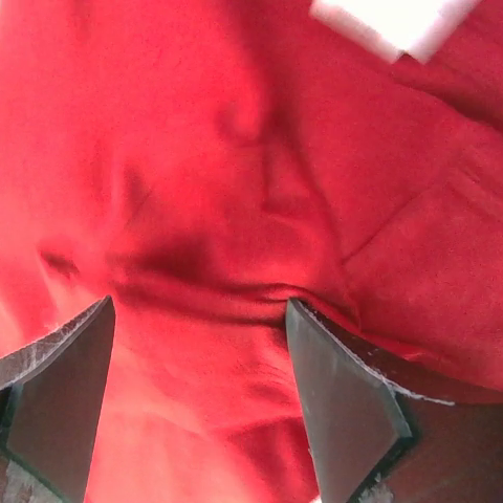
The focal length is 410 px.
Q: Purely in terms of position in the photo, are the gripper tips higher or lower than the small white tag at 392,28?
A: lower
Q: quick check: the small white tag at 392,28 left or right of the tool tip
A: right
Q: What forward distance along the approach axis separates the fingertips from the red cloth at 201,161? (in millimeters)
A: 32
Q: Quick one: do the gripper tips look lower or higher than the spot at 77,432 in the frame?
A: higher
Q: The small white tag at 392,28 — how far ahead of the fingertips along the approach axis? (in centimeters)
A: 3.0
